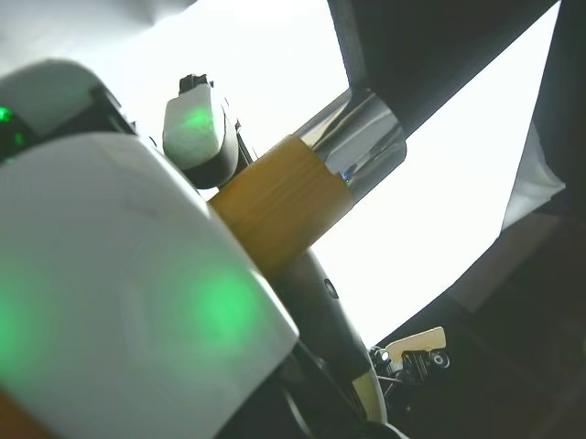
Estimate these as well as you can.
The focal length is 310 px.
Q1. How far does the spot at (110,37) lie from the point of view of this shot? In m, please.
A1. 0.169 m from the camera.

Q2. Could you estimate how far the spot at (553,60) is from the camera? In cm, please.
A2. The camera is 41.1 cm from the spot at (553,60).

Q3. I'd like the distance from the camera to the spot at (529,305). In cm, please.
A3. 200.5 cm from the camera.

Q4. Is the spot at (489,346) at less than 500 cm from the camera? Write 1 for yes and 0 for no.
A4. 1

